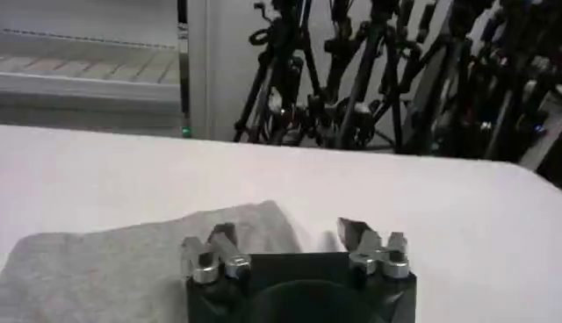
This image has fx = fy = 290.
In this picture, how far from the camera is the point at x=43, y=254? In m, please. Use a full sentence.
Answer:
The point at x=43, y=254 lies at roughly 0.182m from the camera.
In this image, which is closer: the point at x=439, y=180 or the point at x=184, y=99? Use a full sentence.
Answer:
Between the point at x=439, y=180 and the point at x=184, y=99, the one that comes first in depth is the point at x=439, y=180.
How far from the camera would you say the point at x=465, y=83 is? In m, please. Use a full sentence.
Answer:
The distance between the camera and the point at x=465, y=83 comes out to 0.970m.
